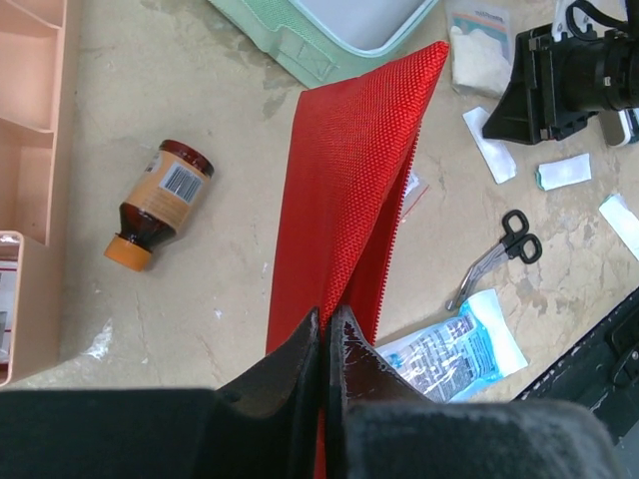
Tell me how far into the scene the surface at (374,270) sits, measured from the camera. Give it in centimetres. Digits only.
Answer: 14.4
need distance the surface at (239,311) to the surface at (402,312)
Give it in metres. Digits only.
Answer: 0.152
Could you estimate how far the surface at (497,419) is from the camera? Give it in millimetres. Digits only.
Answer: 32
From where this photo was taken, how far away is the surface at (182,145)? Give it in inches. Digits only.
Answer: 13.1
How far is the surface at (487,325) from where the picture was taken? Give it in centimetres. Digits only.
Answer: 40.6
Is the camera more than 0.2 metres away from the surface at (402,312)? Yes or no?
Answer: Yes.
